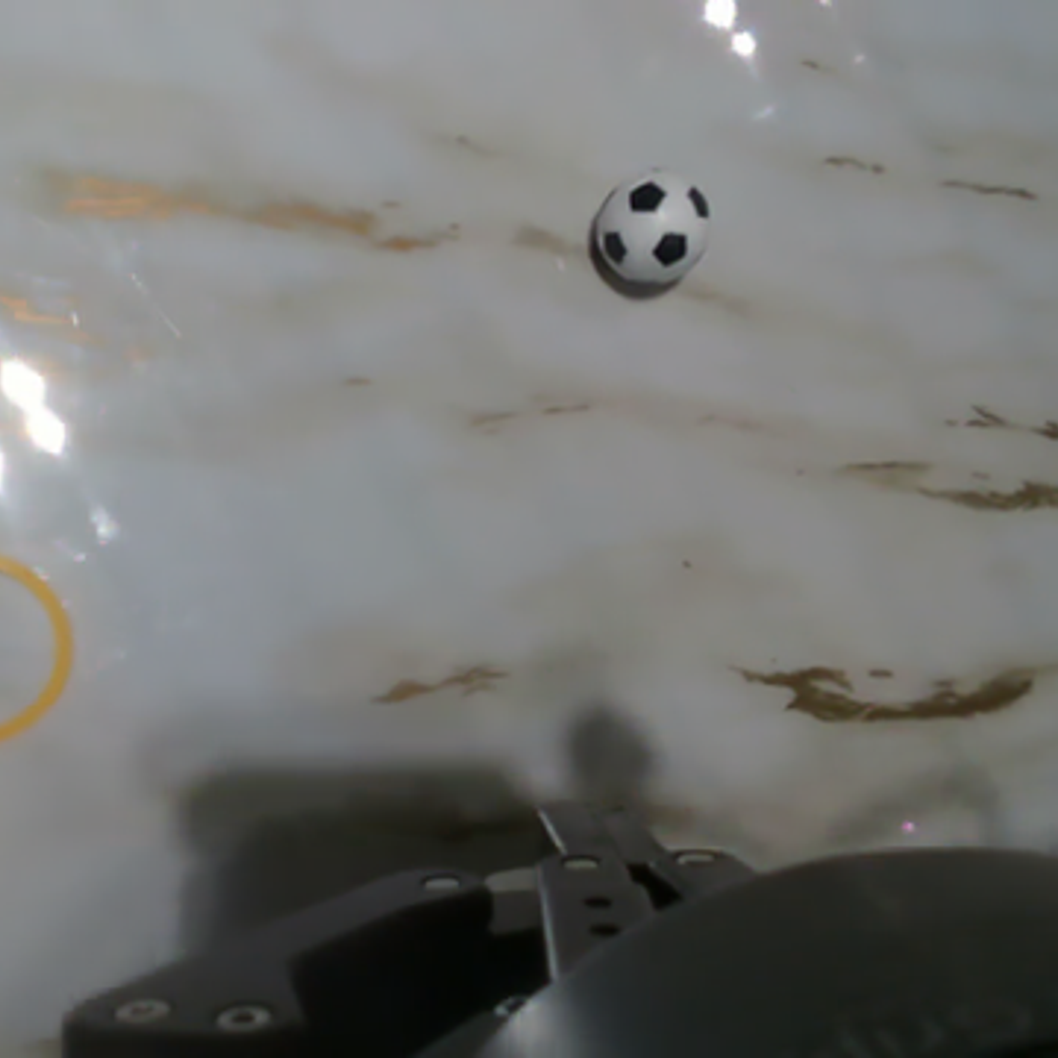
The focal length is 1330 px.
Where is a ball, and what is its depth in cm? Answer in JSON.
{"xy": [653, 216], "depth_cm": 41.7}
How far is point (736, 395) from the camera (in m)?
0.453
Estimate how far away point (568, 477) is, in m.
0.441
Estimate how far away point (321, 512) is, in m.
0.425
